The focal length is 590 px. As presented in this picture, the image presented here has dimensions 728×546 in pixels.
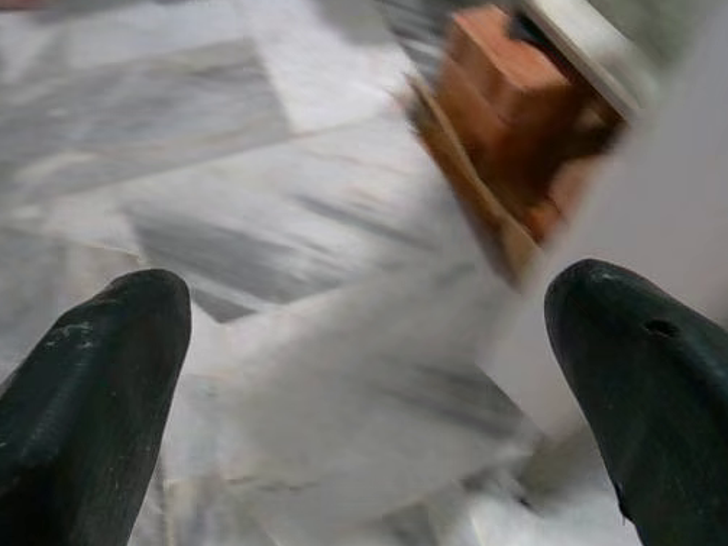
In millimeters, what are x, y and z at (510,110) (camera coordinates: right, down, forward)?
(214, -238, 869)

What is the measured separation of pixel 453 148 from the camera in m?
0.955

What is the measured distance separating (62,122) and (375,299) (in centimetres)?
62.1

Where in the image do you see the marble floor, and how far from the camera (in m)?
(90, 171), 0.930 m

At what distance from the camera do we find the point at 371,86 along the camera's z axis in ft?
3.596

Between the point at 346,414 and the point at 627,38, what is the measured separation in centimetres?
65.7

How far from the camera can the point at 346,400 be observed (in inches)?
31.07

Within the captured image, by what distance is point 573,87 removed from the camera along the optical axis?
2.868 ft

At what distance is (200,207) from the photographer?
912 mm

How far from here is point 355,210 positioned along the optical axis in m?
0.934

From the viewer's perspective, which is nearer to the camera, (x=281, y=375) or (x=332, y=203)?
(x=281, y=375)

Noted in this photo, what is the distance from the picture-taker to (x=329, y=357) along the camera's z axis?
815 millimetres

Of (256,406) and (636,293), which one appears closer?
(636,293)

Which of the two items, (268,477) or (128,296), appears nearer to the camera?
(128,296)

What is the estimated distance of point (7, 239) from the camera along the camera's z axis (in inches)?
33.65

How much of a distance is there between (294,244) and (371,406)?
271mm

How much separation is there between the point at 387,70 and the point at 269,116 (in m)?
0.255

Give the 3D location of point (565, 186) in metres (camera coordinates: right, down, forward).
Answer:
(0.264, -0.114, 0.781)
